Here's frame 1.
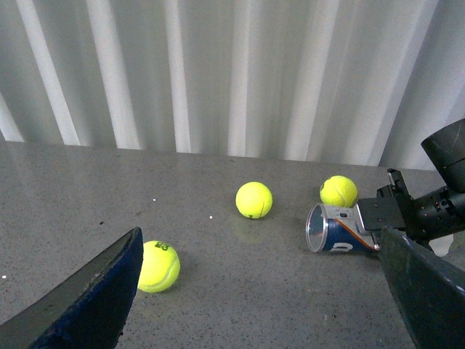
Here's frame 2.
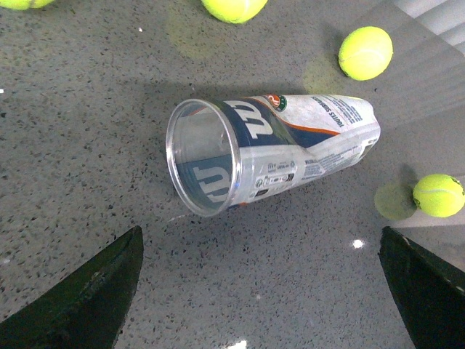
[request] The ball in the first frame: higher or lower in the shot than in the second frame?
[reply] lower
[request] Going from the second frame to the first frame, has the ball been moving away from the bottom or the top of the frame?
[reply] the top
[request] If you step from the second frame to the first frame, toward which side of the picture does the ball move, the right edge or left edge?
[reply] left edge
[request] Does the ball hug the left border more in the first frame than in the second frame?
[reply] yes
